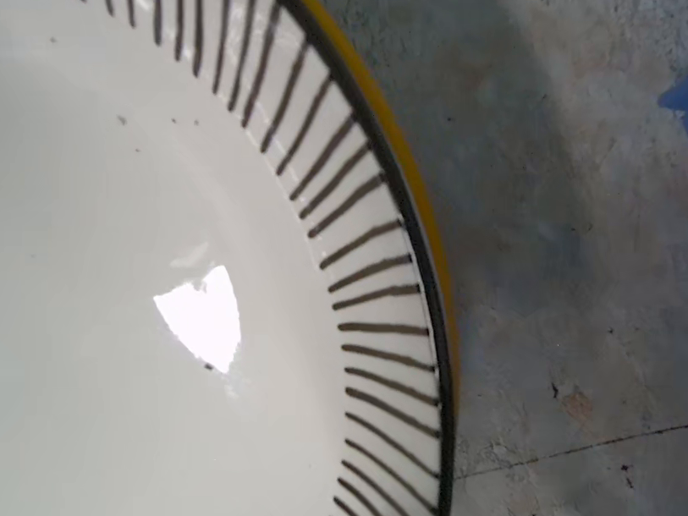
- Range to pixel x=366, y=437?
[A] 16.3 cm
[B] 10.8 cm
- B
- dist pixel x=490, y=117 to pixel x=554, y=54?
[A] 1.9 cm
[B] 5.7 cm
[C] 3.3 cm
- A
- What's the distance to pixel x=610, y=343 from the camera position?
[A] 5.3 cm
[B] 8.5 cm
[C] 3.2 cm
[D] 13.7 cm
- D
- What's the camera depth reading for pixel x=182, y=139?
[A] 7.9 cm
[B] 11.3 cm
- B
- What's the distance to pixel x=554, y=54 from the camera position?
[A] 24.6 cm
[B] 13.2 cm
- B
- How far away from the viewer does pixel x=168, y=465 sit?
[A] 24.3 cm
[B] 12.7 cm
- B
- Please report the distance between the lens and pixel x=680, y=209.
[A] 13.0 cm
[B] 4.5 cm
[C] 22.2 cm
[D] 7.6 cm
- A
